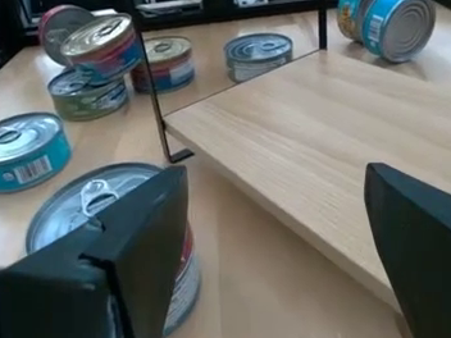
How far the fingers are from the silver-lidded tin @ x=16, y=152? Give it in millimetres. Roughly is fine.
346
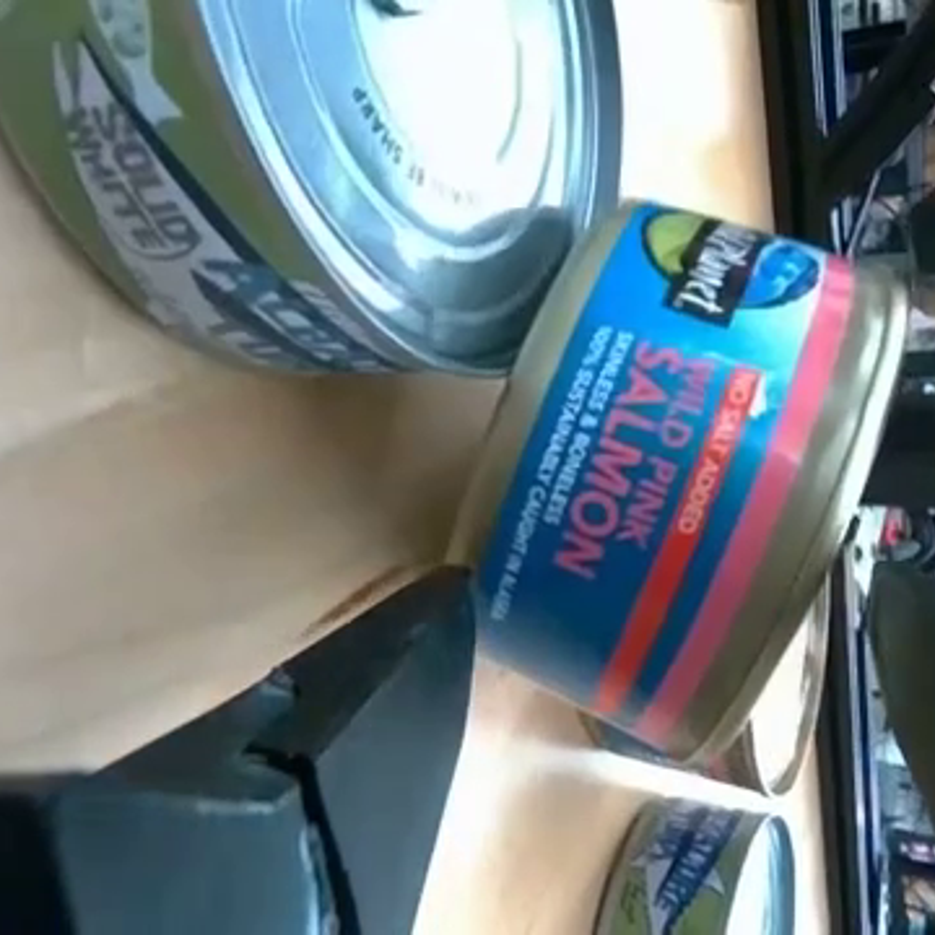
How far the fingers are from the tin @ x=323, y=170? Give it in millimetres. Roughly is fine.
65
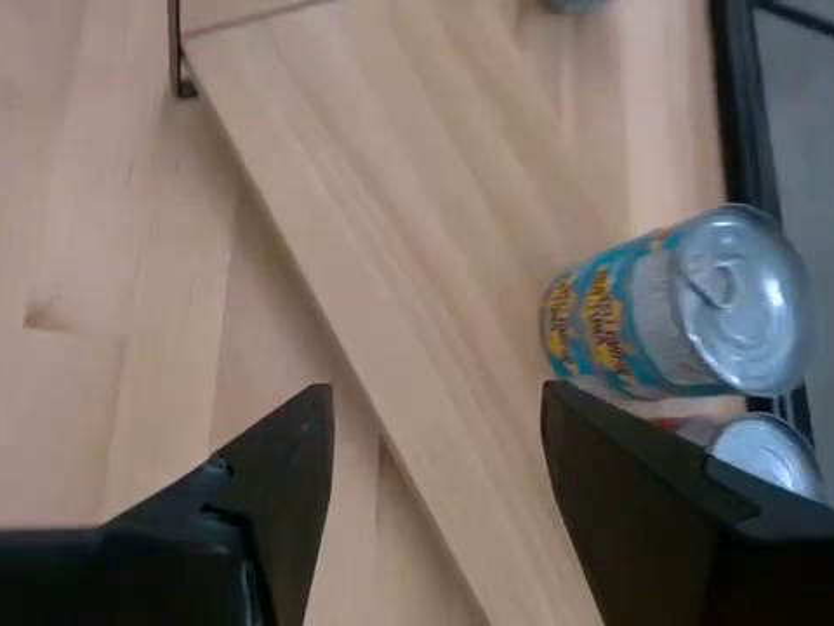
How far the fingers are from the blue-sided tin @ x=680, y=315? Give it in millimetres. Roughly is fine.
173
